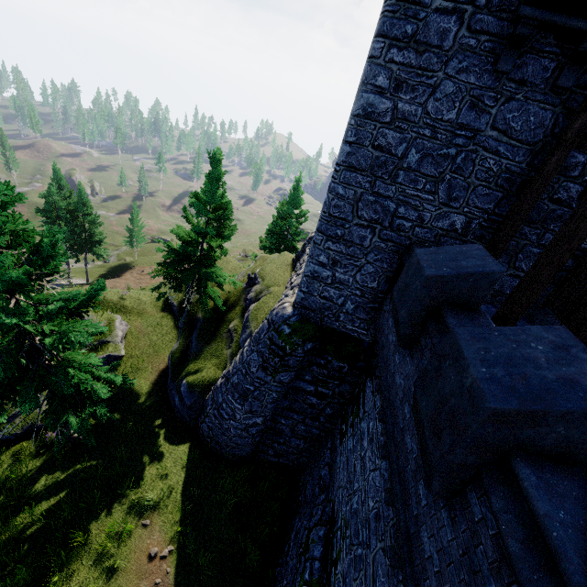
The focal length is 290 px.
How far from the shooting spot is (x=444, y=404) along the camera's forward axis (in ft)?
12.2

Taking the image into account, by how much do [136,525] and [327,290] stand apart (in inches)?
428

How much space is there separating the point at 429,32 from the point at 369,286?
6513 millimetres

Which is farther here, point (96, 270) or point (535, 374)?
point (96, 270)

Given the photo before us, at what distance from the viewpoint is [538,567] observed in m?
2.56

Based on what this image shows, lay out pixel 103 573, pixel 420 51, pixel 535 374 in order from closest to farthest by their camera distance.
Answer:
pixel 535 374 → pixel 420 51 → pixel 103 573

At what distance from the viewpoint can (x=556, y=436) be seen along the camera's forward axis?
2.99 m

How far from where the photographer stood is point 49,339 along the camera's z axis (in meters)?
8.62

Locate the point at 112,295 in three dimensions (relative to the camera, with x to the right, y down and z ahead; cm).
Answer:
(-1298, 16, 2103)

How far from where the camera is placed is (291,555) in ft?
34.6

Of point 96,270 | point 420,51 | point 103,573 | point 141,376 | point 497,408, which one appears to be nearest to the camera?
point 497,408

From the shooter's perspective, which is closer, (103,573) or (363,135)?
(363,135)

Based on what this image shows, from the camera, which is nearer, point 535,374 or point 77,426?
point 535,374

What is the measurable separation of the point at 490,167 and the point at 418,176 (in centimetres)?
168

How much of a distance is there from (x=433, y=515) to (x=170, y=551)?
1034cm

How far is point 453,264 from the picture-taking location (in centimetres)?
568

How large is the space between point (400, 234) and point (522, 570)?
7.58 meters

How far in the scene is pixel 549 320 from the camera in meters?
7.96

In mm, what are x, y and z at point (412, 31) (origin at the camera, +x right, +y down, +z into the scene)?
(2687, -5925, 6641)

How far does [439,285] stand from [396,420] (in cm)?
290

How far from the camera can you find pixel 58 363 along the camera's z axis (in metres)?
9.03

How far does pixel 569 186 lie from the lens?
7227mm

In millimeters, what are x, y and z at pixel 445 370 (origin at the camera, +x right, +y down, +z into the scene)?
(2038, 1028, 3941)
